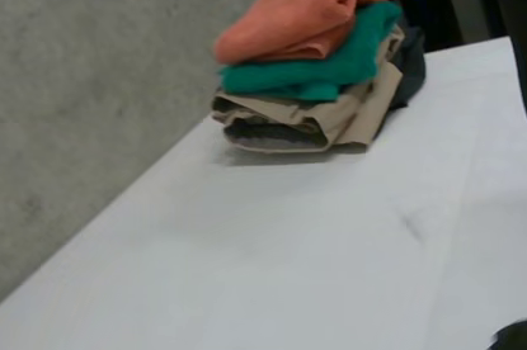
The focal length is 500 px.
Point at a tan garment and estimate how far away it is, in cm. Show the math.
Location: (260, 124)
Edge pixels: (229, 141), (399, 80)
Apparent span = √((399 − 229)² + (141 − 80)²) = 181 px
Actual span ≈ 23.1 cm
Depth = focal length × actual span / apparent span = 500 × 23.1 / 181 = 63.8 cm
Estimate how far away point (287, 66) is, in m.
0.60
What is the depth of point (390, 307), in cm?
35.7
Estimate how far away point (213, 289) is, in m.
0.46
